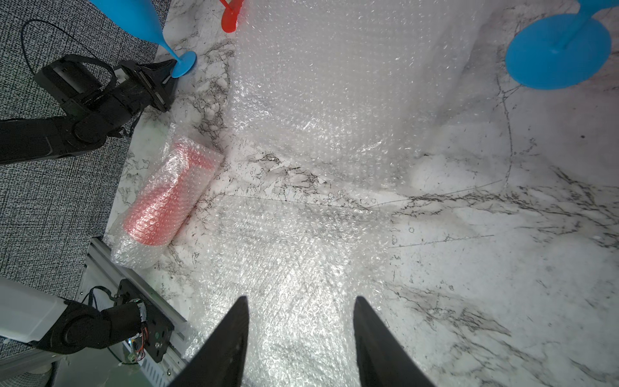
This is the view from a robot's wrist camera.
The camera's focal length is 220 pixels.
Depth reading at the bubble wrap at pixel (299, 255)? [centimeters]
32.0
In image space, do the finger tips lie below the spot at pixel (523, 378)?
no
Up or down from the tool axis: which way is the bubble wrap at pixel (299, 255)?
down
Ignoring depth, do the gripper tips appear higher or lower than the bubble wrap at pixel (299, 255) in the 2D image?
lower
